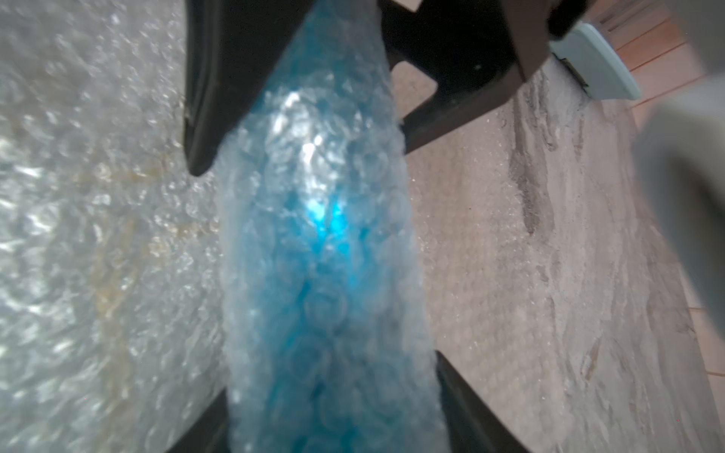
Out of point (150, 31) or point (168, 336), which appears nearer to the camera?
point (168, 336)

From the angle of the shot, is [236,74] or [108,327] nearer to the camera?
[236,74]

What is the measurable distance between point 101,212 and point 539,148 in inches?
12.79

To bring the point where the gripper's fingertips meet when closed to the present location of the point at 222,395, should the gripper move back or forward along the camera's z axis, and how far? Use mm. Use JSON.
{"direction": "back", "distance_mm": 21}

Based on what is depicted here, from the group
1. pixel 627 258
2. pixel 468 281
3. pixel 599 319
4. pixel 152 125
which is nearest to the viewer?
pixel 152 125

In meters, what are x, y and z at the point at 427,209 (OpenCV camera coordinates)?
(0.050, -0.008, 0.162)

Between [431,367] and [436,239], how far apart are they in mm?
94

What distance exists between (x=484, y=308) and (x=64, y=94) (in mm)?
228

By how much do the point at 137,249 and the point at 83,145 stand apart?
4.1cm

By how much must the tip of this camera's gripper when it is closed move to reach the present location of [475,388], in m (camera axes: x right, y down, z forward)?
(0.073, 0.039, 0.052)

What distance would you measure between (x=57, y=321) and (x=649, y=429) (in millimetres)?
405

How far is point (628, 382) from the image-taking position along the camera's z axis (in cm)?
22.3

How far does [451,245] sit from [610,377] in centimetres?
19.3

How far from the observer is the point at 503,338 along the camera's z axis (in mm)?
166

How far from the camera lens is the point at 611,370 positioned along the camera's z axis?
216 mm

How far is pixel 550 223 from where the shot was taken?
0.23m

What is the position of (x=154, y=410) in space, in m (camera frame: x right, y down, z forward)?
(-0.065, 0.059, 0.085)

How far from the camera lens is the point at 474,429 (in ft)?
0.20

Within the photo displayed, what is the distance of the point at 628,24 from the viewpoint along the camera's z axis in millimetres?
461

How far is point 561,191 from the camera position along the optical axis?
24.8cm

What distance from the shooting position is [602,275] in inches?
9.67

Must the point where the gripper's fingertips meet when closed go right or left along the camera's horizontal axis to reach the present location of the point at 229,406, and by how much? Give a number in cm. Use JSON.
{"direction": "left", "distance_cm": 3.2}

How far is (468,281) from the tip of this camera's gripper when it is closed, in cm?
10.4

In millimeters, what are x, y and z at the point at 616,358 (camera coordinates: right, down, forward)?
(236, 111, 223)

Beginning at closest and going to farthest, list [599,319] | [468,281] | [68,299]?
[68,299]
[468,281]
[599,319]

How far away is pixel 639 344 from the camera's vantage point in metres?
0.25

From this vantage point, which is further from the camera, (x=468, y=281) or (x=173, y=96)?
(x=468, y=281)
